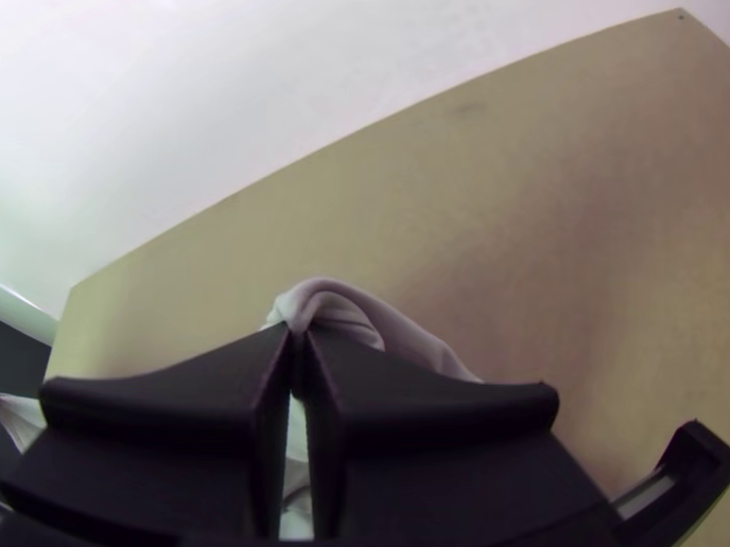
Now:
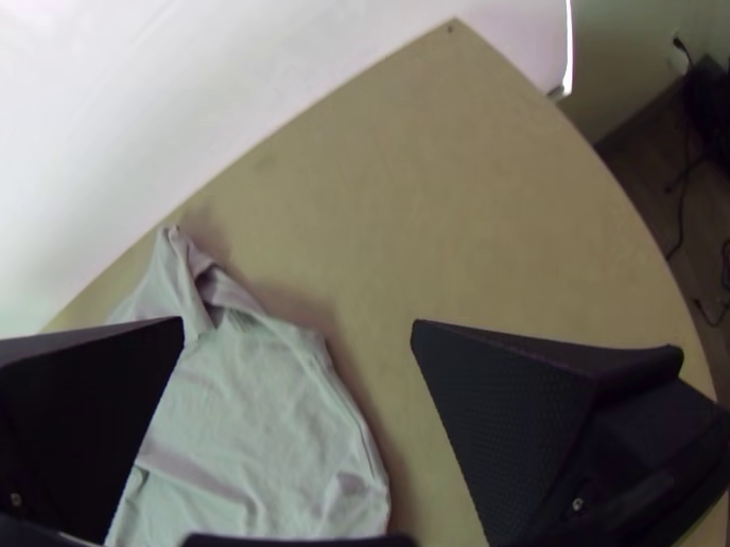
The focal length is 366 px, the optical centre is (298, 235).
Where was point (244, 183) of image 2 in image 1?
[436, 128]
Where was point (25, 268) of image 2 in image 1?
[90, 192]
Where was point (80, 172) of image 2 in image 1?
[197, 68]
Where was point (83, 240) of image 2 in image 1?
[174, 169]
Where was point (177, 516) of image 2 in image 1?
out of view
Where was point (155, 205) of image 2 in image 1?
[287, 142]
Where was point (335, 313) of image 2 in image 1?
[592, 334]
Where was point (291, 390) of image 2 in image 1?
hidden
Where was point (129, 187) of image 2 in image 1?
[260, 107]
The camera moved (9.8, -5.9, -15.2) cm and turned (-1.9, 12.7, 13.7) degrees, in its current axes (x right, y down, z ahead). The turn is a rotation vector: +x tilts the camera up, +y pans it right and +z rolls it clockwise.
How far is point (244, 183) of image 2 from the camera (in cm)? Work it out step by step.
Same point in image 1: (436, 128)
Lens distortion: too large to triangulate
Depth ≈ 46.7 cm
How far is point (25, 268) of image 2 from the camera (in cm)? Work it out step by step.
Same point in image 1: (90, 192)
Lens distortion: too large to triangulate
Depth ≈ 58.1 cm
